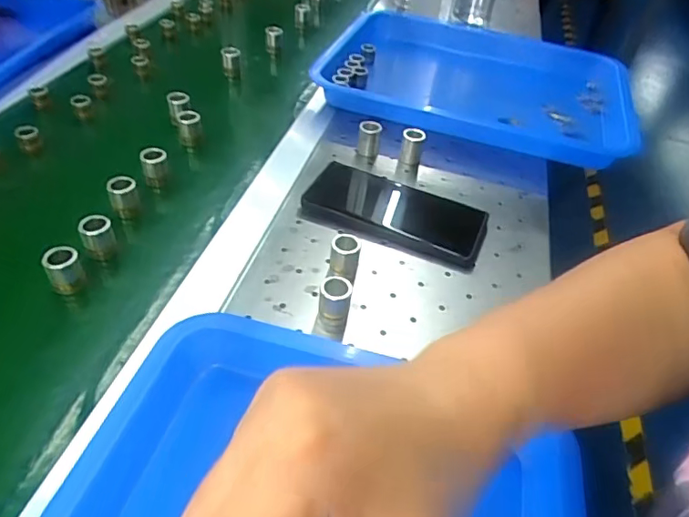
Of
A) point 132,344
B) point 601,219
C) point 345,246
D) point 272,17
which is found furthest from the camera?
point 601,219

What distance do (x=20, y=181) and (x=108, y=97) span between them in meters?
0.167

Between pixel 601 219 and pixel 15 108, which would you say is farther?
pixel 601 219

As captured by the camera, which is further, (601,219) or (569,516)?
(601,219)

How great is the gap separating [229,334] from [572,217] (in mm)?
1653

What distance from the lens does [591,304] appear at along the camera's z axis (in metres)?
0.254

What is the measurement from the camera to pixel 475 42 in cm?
79.8

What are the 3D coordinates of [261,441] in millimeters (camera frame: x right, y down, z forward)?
(-24, 54, 155)

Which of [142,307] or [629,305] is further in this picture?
[142,307]

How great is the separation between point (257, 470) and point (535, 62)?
2.506 ft

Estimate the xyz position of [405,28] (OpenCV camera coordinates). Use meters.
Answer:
(0.093, -0.353, 0.814)

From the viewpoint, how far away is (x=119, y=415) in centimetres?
29.7

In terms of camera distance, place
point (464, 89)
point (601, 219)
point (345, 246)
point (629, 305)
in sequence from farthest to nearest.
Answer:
point (601, 219)
point (464, 89)
point (345, 246)
point (629, 305)

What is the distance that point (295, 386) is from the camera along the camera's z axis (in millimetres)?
166

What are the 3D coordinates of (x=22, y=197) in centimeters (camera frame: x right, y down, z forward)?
(-31.8, -6.1, 52.4)

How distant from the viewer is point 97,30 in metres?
0.782

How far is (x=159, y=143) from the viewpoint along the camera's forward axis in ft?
2.055

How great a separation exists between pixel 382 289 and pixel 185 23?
2.015 ft

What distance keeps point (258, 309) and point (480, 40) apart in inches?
23.75

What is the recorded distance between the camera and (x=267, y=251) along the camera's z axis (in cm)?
44.5

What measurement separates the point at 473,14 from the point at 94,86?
0.620 meters

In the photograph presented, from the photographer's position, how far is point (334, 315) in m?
0.383

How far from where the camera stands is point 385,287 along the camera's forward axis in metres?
0.427
